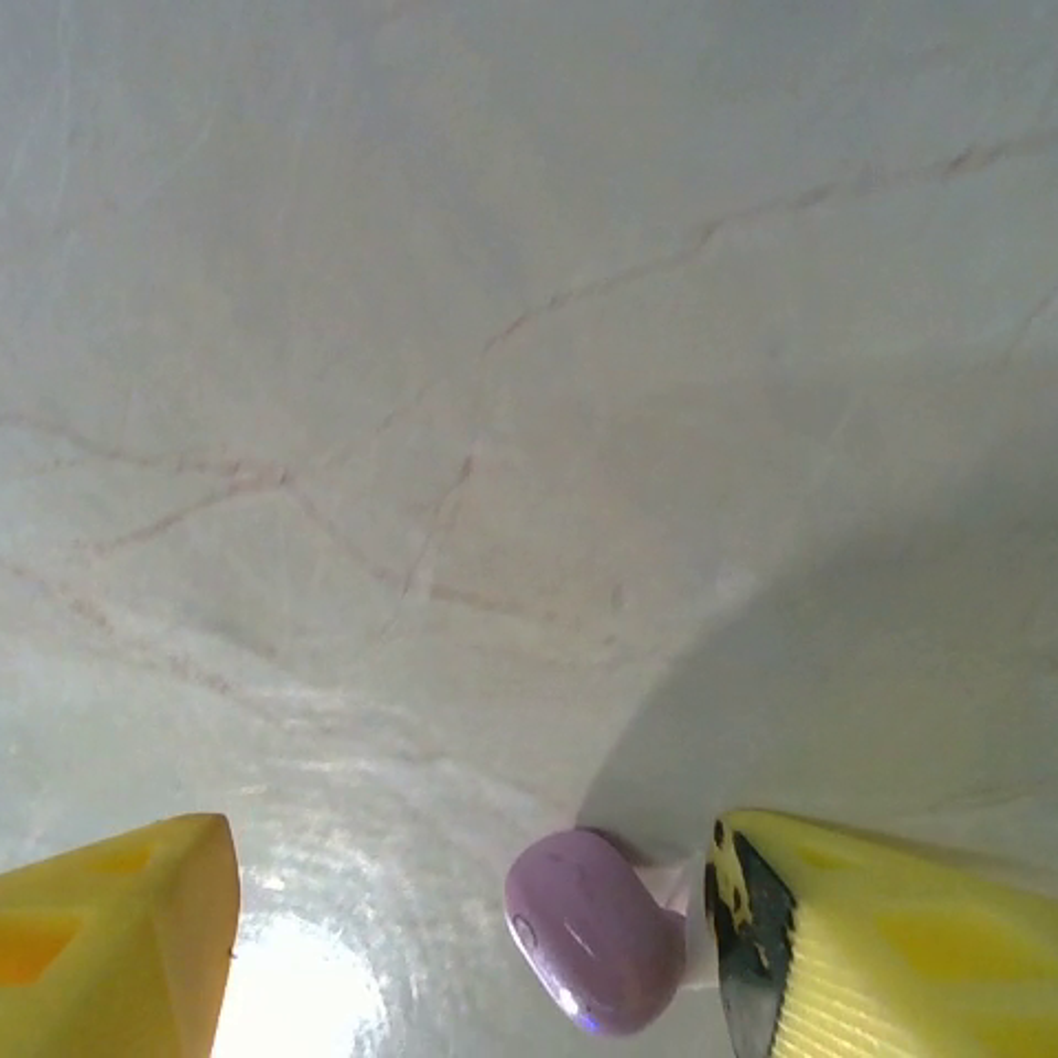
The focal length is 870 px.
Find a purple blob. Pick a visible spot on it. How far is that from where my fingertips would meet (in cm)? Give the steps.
Where the fingertips would meet: at (470, 858), depth ~ 9.3 cm
Purple blob: at (602, 946), depth ~ 9.0 cm
Forward = object depth - fingertip depth = 9.0 - 9.3 = -0.3 cm
Right of the fingertips ~ 1.4 cm
Down from the fingertips ~ 0.8 cm
Straight-line distance = sqrt(forward**2 + right**2 + down**2) = sqrt((-0.3)**2 + 1.4**2 + 0.8**2) = 1.6 cm
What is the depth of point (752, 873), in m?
0.08
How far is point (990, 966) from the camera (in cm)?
6.7
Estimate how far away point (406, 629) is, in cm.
10.0
